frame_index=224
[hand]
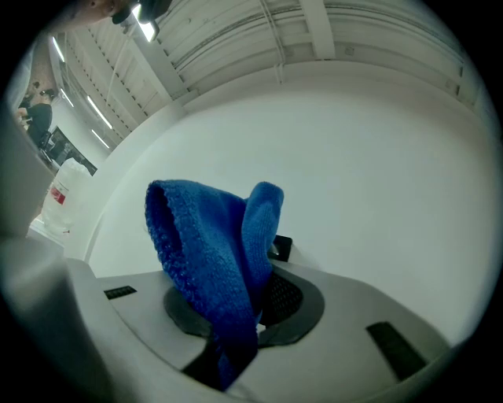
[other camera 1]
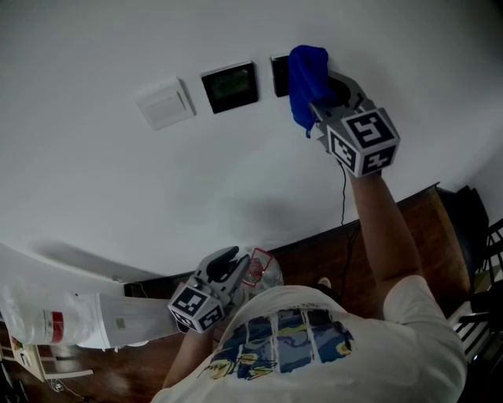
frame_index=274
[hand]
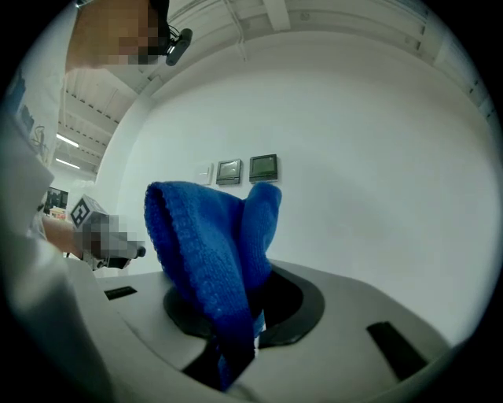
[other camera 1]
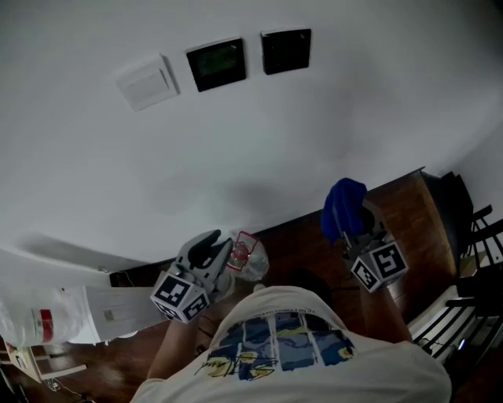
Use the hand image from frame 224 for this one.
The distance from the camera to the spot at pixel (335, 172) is 137 mm.
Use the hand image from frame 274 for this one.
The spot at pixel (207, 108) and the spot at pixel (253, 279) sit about 822 mm from each other.
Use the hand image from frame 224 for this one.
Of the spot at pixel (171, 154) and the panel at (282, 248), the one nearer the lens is the panel at (282, 248).
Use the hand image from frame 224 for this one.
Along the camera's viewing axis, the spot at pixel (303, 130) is 215 mm out.
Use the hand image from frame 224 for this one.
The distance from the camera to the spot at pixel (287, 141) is 210 mm.
